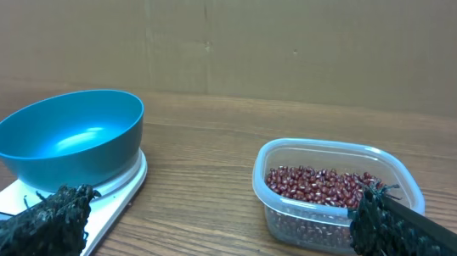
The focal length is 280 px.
Which image half, left or right, should the arm drop a lid in so it is on the other side from the part of the scale seen at 5,205? right
If x were measured rightward from the left edge, which of the bowl seen at 66,142 and the image centre would have the higher x, the object or the centre? the centre
